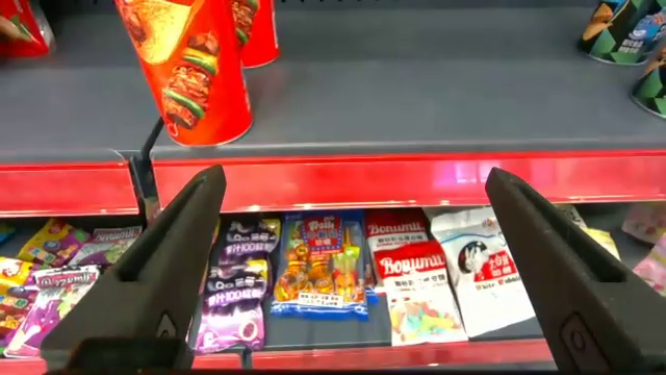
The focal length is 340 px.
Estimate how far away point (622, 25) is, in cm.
32.2
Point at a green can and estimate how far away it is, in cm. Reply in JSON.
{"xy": [625, 29], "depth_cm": 32.2}
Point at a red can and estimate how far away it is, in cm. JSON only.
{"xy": [183, 38], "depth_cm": 20.5}
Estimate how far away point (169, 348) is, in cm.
6.4
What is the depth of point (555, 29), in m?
0.409
